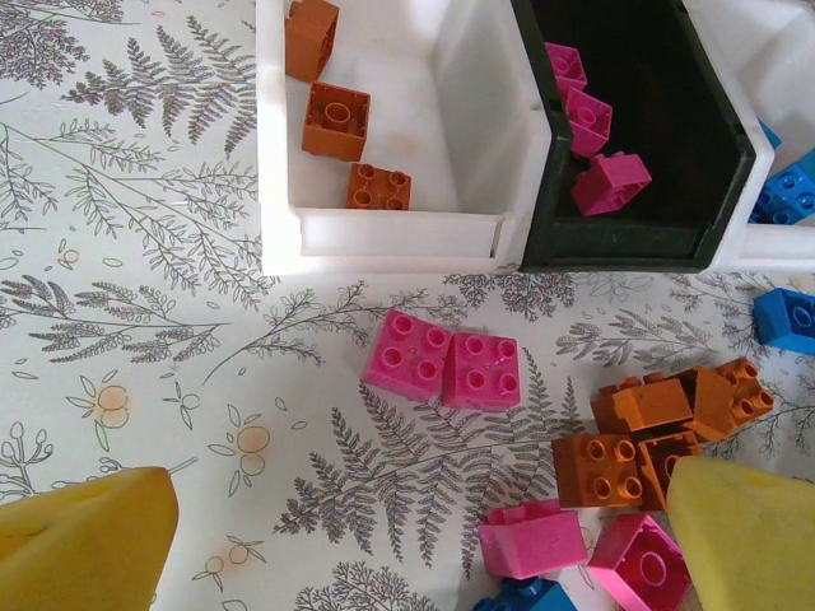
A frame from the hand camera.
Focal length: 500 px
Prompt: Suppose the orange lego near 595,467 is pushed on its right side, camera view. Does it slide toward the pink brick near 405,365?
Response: yes

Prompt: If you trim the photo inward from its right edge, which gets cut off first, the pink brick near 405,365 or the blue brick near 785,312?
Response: the blue brick

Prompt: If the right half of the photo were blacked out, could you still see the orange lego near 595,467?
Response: no

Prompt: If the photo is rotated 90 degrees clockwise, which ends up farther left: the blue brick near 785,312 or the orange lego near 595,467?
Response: the orange lego

